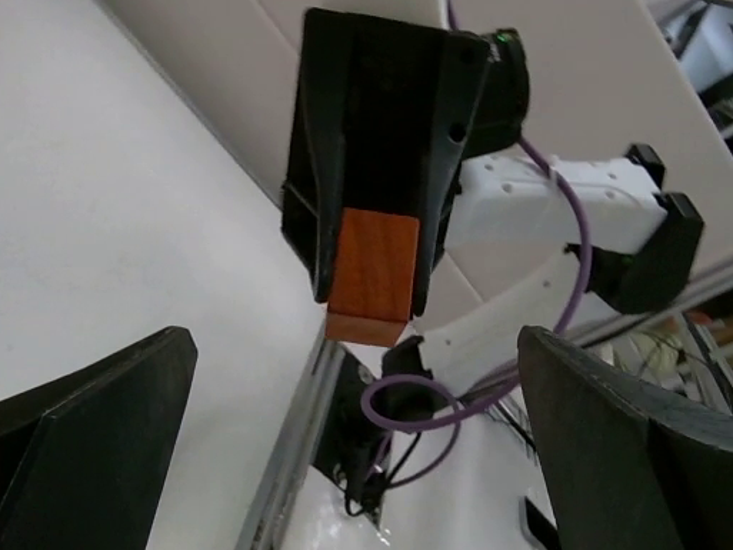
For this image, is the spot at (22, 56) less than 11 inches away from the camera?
No

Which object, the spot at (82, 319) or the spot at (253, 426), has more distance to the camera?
The spot at (253, 426)

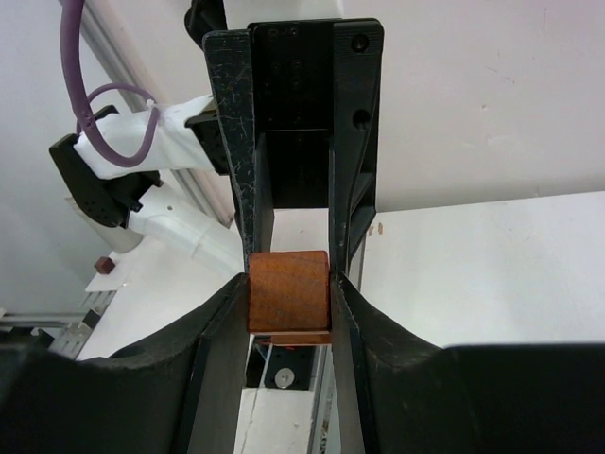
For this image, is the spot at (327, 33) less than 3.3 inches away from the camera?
No

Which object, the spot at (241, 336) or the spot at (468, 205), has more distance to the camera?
The spot at (468, 205)

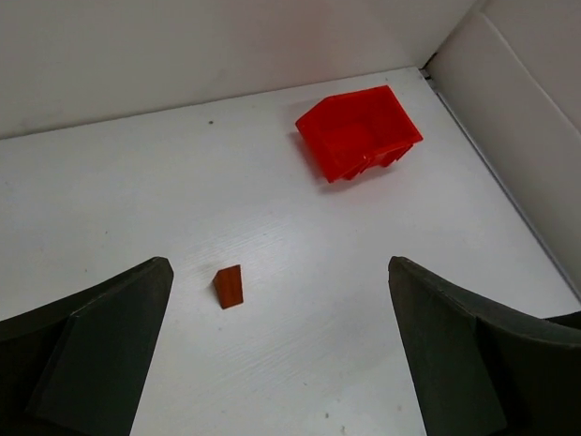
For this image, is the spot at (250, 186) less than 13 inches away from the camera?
No

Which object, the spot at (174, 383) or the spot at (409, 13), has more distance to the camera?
The spot at (409, 13)

